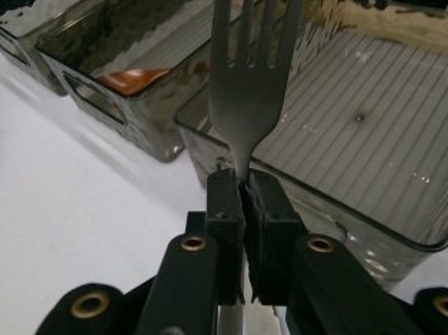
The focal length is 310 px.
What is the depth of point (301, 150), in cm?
25.4
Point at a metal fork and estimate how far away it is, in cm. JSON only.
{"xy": [247, 87], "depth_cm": 8.4}
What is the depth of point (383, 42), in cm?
31.4
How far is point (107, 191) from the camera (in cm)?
26.6
